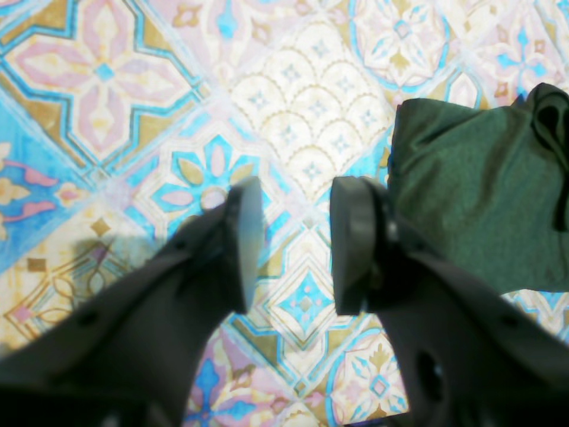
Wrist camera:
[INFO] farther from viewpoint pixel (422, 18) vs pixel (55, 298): Pixel (422, 18)
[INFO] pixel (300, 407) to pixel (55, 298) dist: 16.1 centimetres
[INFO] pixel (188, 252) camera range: 8.4 centimetres
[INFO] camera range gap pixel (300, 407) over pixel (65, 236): 3.8 centimetres
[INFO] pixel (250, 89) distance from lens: 20.2 centimetres
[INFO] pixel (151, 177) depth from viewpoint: 18.7 centimetres
